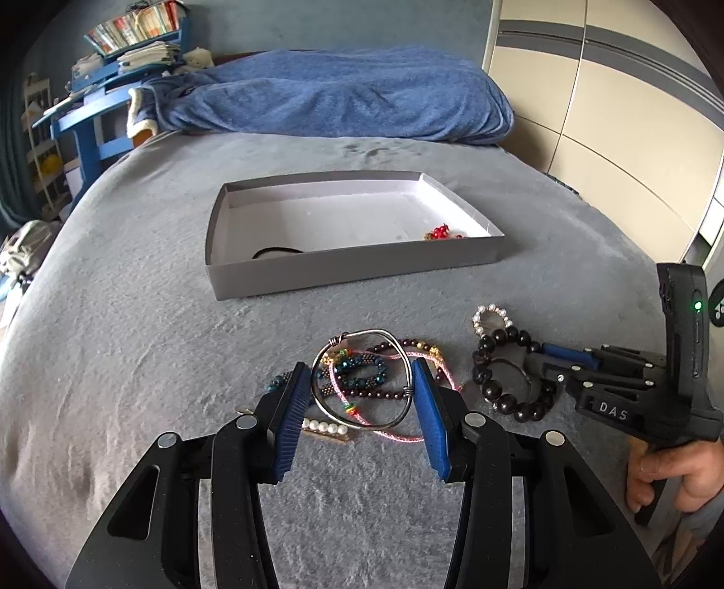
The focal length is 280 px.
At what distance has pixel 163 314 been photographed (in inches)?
7.42

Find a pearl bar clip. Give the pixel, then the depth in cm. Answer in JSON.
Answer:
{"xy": [326, 428], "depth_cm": 14.6}

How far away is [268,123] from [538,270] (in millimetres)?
826

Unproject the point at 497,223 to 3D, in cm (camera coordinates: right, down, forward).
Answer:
(20.7, -11.5, 37.8)

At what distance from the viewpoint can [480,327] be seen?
0.703 feet

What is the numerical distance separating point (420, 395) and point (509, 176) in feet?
2.458

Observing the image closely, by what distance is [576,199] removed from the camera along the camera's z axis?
59.7cm

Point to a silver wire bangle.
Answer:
(362, 335)

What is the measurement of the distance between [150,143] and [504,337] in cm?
87.4

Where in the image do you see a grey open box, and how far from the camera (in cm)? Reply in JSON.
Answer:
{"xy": [344, 272], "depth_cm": 22.7}

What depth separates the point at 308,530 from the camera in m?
0.103

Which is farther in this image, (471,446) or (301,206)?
(301,206)

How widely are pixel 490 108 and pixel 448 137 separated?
217 mm

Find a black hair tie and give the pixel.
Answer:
(276, 252)

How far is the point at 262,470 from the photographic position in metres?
0.062

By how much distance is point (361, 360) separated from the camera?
181 mm

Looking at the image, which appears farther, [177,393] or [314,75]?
[314,75]

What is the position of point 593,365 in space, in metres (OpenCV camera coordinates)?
(0.182, 0.052, 0.159)

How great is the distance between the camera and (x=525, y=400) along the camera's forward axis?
17.0 cm

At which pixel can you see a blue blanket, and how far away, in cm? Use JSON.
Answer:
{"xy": [344, 95], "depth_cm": 71.5}

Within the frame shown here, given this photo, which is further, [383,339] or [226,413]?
[383,339]

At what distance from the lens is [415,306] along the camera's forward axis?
229 mm
